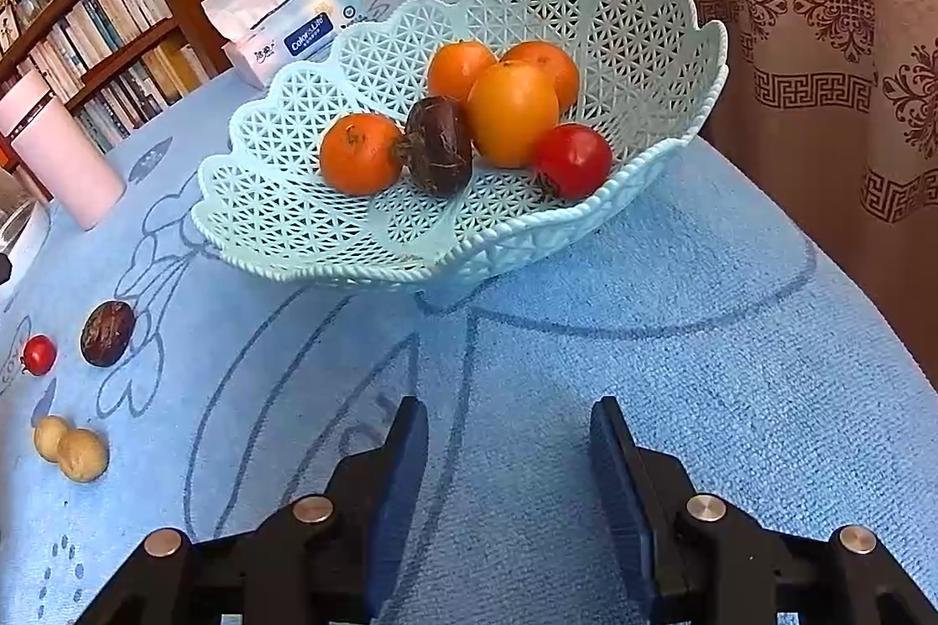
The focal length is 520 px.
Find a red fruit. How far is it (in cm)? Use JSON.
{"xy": [573, 155], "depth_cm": 17.7}
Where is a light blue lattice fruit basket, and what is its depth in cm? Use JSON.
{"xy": [652, 68], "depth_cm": 20.0}
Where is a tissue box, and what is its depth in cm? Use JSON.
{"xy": [279, 15], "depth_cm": 39.1}
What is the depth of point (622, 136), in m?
0.203
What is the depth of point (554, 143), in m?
0.181
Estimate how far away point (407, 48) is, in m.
0.260
